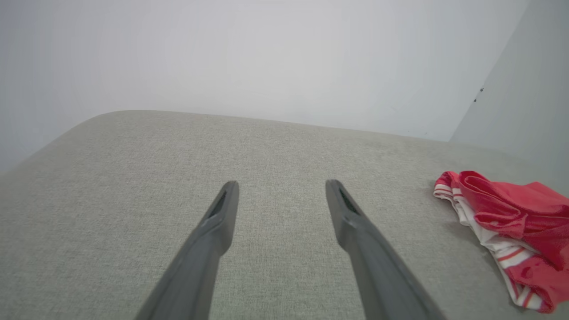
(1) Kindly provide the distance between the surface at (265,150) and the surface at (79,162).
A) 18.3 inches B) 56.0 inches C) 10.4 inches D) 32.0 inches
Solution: C)
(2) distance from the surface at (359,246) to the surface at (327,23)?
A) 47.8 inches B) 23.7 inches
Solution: B)
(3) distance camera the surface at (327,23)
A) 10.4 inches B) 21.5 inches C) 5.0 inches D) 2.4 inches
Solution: B)
